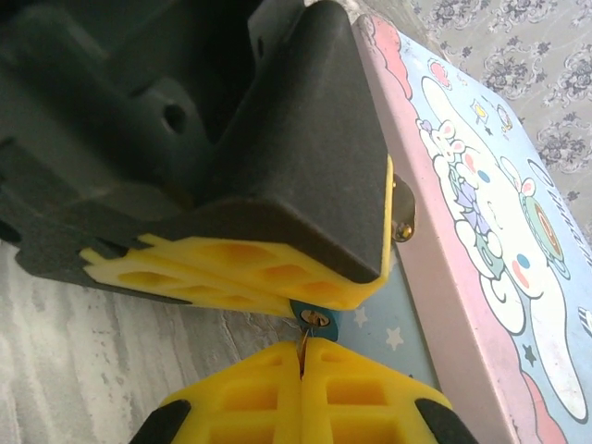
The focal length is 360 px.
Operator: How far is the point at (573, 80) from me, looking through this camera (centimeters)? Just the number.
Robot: 42.2
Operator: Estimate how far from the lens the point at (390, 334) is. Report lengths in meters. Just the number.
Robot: 0.108
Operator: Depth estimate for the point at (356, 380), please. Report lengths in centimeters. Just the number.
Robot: 7.1
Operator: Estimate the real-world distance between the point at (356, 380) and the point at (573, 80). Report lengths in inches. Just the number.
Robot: 20.1
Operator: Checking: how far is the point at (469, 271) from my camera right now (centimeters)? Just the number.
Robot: 9.9
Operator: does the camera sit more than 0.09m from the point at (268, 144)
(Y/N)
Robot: N.
